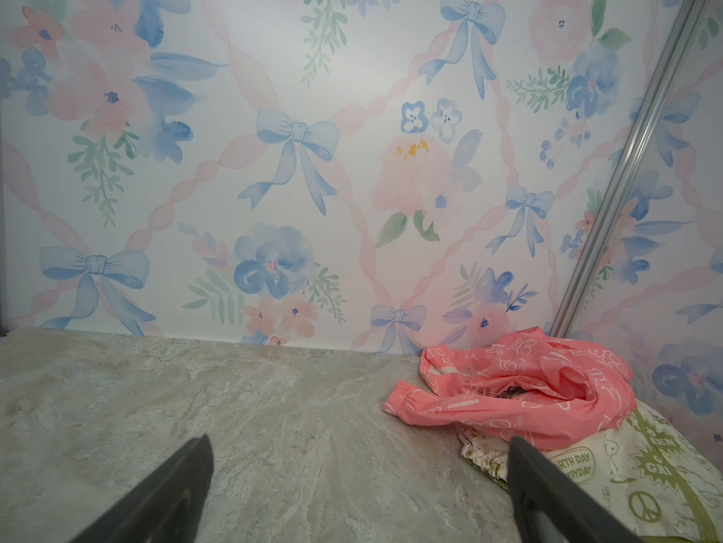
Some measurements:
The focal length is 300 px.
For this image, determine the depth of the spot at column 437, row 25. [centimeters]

56.8 cm.

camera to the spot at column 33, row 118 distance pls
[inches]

16.3 in.

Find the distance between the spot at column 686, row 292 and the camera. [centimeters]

65.7 cm.

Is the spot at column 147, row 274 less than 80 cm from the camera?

Yes.

